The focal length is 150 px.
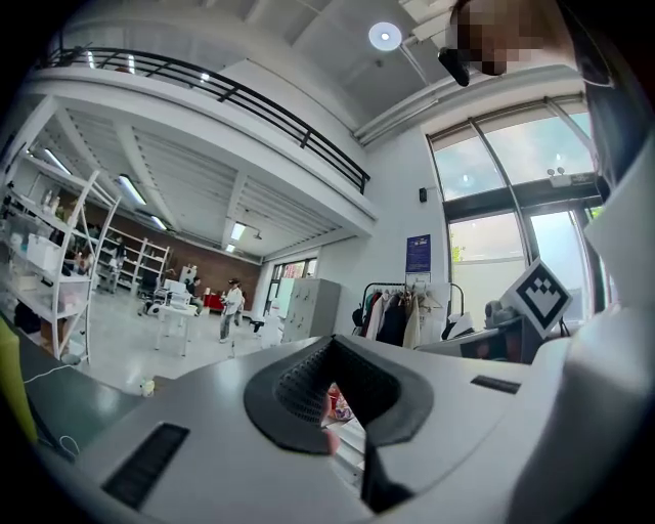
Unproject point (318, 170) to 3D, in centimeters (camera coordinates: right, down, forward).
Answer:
(-14.7, -106.3, 171.8)

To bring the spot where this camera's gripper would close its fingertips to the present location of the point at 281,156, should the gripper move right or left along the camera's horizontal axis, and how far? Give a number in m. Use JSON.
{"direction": "left", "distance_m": 0.556}

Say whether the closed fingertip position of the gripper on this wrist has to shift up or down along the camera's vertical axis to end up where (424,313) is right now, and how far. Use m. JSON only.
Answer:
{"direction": "down", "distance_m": 0.444}

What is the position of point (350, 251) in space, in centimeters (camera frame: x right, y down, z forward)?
(33.7, -12.6, 265.1)

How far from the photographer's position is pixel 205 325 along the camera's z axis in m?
3.438

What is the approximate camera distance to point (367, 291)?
1.898 meters

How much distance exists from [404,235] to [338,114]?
2950mm

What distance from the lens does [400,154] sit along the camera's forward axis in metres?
2.408

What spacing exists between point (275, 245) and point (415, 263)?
4.051 meters

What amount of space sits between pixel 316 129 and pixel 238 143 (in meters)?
1.712

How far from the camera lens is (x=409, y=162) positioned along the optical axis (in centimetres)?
220.0

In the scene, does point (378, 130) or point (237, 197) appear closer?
point (237, 197)

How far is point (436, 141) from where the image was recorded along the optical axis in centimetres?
228.3

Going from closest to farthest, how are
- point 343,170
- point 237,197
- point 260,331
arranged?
point 237,197 → point 343,170 → point 260,331

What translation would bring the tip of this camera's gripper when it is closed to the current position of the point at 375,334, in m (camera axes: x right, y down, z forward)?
(0.399, 0.647, 1.209)

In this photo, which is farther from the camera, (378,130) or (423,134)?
(378,130)

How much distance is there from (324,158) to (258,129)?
3.812 feet

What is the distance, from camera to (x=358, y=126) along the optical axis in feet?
9.114

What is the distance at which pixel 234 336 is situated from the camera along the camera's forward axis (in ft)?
11.587

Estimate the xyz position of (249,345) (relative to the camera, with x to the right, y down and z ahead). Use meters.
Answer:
(-2.003, 2.135, 3.252)

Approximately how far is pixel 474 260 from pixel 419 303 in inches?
40.75

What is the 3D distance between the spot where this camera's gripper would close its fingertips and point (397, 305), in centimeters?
141.5

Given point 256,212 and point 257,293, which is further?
point 257,293

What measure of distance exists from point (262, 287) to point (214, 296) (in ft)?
6.151

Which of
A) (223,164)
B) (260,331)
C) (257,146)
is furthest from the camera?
(260,331)

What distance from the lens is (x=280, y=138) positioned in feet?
4.639

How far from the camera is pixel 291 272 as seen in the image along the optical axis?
494.6 centimetres
